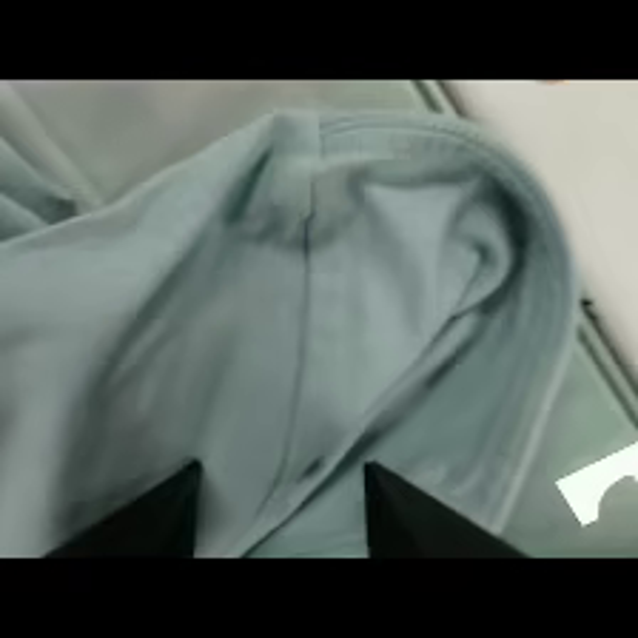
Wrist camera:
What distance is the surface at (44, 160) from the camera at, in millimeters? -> About 207 millimeters
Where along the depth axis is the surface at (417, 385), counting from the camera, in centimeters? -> About 21.7 centimeters
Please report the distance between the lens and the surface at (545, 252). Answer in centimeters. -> About 21.3 centimeters
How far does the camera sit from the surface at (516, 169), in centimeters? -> About 20.3 centimeters
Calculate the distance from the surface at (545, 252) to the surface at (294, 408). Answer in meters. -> About 0.097 meters
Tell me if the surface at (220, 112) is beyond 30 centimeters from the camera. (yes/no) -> No
